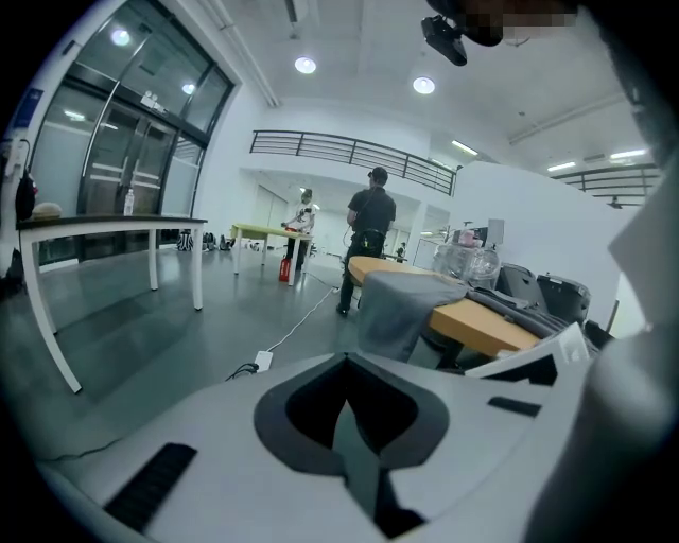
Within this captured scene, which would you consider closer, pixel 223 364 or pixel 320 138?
pixel 223 364

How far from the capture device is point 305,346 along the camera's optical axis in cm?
111.2

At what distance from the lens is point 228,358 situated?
30.34 inches

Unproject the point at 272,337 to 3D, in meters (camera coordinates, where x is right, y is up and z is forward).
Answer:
(-0.530, -0.485, 1.098)

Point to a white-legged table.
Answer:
(105, 229)

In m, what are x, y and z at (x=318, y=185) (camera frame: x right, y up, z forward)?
(-0.761, 2.794, 4.659)

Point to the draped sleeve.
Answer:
(398, 308)

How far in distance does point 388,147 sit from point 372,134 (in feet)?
2.103

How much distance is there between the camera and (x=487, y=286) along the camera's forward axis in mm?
1223

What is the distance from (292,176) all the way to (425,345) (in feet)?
16.831

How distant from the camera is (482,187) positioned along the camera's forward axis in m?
2.638

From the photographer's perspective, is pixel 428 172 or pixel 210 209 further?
pixel 428 172

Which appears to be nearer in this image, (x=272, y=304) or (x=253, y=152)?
(x=272, y=304)

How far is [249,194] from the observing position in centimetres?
463.9

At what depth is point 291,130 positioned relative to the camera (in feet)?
11.750

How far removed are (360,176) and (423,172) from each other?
186.2 cm

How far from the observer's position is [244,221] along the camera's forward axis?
187.64 inches

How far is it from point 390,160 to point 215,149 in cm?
449.7

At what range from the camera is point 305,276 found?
2984 mm
